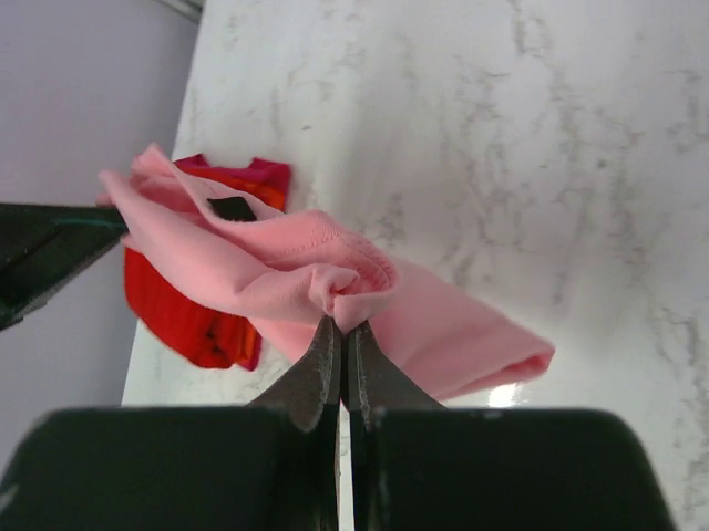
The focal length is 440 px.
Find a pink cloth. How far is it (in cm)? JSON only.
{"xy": [479, 354], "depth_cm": 17.8}
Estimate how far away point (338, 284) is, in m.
0.14
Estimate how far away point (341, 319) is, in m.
0.13
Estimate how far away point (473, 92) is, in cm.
34.6
